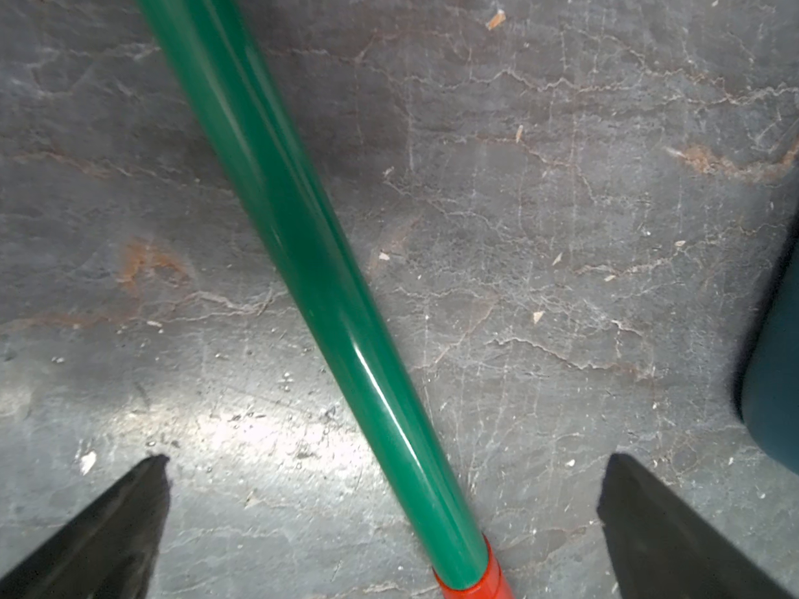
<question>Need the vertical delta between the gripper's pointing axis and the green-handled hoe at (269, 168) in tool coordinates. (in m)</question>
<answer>up by 0.054</answer>
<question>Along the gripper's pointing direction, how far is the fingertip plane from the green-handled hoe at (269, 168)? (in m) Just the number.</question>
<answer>0.045</answer>
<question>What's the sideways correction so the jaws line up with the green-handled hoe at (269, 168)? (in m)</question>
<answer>left by 0.029</answer>
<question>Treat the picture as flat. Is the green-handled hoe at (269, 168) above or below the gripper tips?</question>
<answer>above</answer>
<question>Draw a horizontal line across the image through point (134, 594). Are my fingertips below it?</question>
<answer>no</answer>
